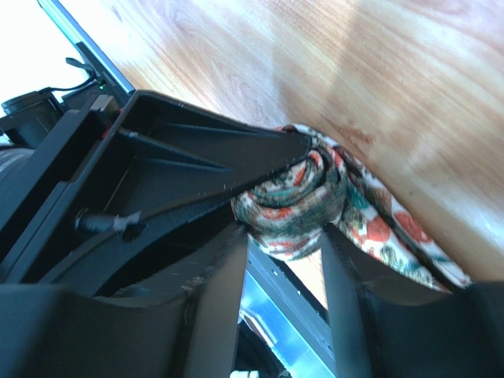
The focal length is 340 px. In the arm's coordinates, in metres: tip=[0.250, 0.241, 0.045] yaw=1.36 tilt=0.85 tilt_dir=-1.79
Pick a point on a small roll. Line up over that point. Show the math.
Small roll: at (292, 198)
Spot straight below the gripper: (337, 185)
Gap right in the image ~ 0.000 m
Gap up in the image ~ 0.014 m, after correcting for the viewing angle (in raw pixels, the point is below the landing spot)
Image right, in the arm's axes = (cos(yaw), sin(yaw)) = (cos(1.36), sin(1.36)) = (0.209, 0.978)
Image up, in the arm's axes = (-sin(yaw), cos(yaw)) = (-0.978, 0.209)
Move = gap right * image right + gap up * image up = 0.000 * (0.209, 0.978) + 0.014 * (-0.978, 0.209) = (-0.014, 0.003) m
New position = tip + move = (0.250, 0.241) + (-0.014, 0.003) = (0.236, 0.244) m
Distance to move = sqrt((-0.014)**2 + 0.003**2) = 0.014 m
Already lined up (within 0.02 m)? 0.014 < 0.02, so yes
